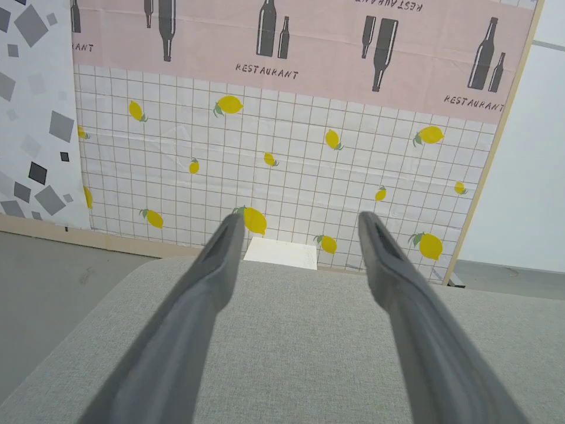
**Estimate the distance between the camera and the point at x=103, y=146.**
about 927 mm

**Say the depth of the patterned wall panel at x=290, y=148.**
about 881 mm

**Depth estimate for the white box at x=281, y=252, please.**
about 932 mm

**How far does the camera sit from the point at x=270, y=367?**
about 291 mm

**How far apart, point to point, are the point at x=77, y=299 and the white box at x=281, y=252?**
about 629 mm

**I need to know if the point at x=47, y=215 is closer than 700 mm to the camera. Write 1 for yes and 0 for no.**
0

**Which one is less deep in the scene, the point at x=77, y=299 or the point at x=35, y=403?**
the point at x=35, y=403

